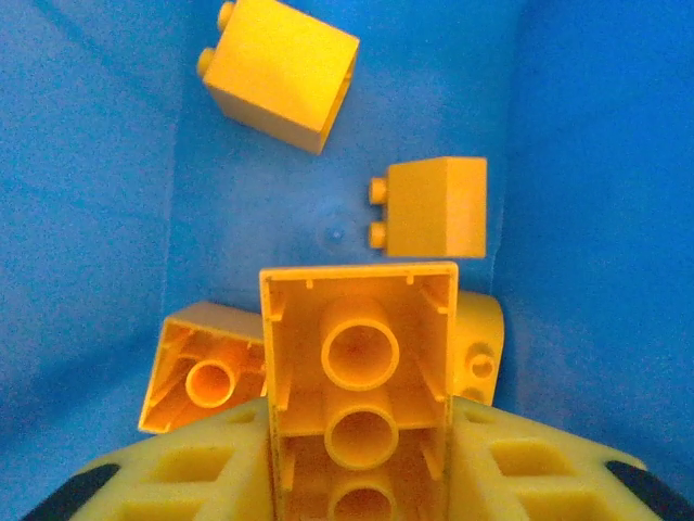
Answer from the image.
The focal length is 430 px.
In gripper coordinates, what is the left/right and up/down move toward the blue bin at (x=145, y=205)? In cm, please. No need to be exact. Left by 7 cm, then up by 3 cm
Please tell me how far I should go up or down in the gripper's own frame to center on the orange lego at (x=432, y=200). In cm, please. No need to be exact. Up by 3 cm
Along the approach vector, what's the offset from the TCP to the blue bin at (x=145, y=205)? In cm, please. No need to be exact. 7 cm
